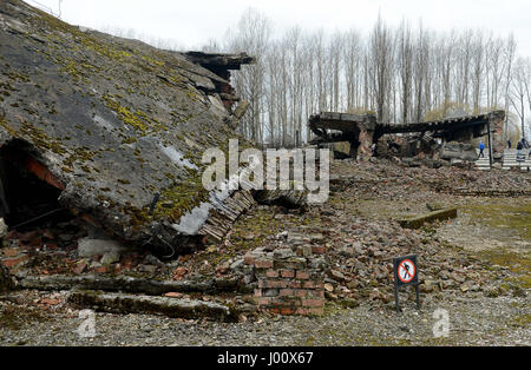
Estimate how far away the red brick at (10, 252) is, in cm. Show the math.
Endpoints: (1, 253), (18, 251)
Physical size ≈ 20.4 cm
Size in pixels = √((18 − 1)² + (253 − 251)²) = 17 px
Focal length ≈ 330 px
Distance = focal length × physical size / size in pixels = 330 × 20.4 / 17 = 396.0 cm
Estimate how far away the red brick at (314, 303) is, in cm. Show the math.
Endpoints: (301, 303), (324, 303)
Physical size ≈ 22.3 cm
Size in pixels = 324 − 301 = 23 px
Distance = focal length × physical size / size in pixels = 330 × 22.3 / 23 = 320.0 cm
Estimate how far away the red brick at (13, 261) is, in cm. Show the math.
Endpoints: (2, 262), (28, 257)
Physical size ≈ 31.0 cm
Size in pixels = √((28 − 2)² + (262 − 257)²) = 26 px
Distance = focal length × physical size / size in pixels = 330 × 31.0 / 26 = 393.5 cm
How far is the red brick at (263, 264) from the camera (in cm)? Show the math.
Endpoints: (254, 264), (273, 264)
Physical size ≈ 18.0 cm
Size in pixels = 273 − 254 = 19 px
Distance = focal length × physical size / size in pixels = 330 × 18.0 / 19 = 312.6 cm
